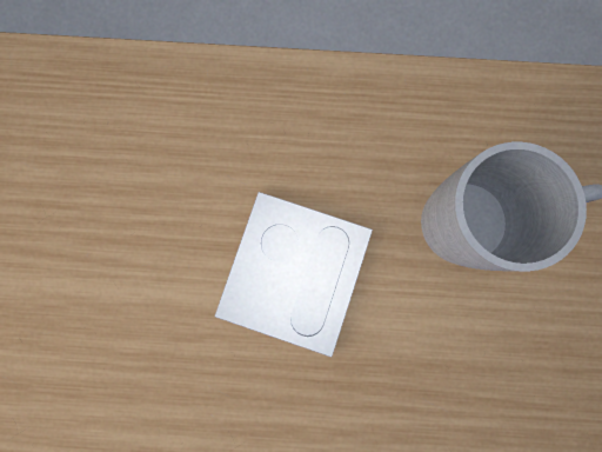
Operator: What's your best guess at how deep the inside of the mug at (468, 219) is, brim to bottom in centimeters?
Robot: 8.0
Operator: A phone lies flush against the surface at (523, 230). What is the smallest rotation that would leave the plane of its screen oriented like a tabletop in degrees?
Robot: 86
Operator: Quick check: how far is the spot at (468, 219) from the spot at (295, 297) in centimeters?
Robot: 14.6
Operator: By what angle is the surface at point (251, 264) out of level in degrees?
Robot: 0
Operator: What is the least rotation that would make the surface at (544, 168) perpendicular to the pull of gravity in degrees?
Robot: 90
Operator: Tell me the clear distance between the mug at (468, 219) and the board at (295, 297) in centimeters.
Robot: 3.9
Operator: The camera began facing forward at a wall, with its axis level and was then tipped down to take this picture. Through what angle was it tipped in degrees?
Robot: 84
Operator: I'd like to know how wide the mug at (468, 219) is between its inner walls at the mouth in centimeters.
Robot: 6.7
